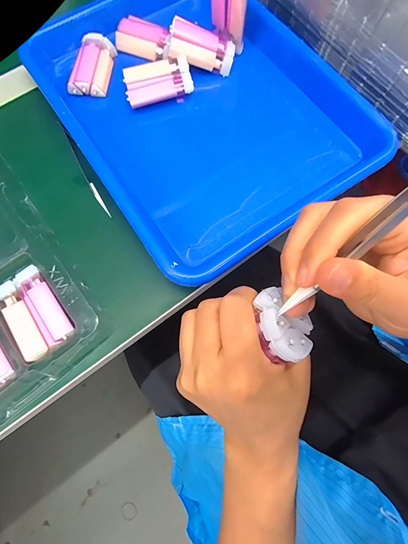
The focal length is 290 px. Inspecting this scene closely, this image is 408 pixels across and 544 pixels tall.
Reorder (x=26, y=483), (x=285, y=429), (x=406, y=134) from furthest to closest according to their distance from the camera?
(x=26, y=483)
(x=406, y=134)
(x=285, y=429)

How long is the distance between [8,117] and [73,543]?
113.3 cm

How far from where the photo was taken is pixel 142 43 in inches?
12.27

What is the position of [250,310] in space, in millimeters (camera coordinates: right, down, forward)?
(26, 22, 161)

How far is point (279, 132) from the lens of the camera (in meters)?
0.29

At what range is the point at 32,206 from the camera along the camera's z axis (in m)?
0.28

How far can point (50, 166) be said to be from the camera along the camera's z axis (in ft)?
1.00

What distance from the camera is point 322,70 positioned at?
0.931 feet

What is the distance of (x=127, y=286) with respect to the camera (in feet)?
0.87

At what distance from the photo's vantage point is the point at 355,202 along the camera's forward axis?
5.33 inches

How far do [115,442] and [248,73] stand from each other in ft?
3.47

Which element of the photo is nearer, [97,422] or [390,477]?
[390,477]

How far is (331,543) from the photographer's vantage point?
0.524 ft

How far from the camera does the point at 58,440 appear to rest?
2.980 feet

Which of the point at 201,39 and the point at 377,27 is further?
the point at 201,39

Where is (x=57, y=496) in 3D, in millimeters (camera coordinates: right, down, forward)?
(-447, 685, 872)

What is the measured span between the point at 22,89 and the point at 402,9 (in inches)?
15.79

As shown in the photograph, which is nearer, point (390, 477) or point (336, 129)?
point (390, 477)

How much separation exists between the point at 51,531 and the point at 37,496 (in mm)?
107

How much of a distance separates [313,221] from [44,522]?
1.18m

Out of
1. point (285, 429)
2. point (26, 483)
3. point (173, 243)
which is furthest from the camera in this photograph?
point (26, 483)

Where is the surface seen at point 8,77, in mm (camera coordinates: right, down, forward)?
(-237, -236, 346)

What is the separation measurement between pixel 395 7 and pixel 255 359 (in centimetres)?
32.3
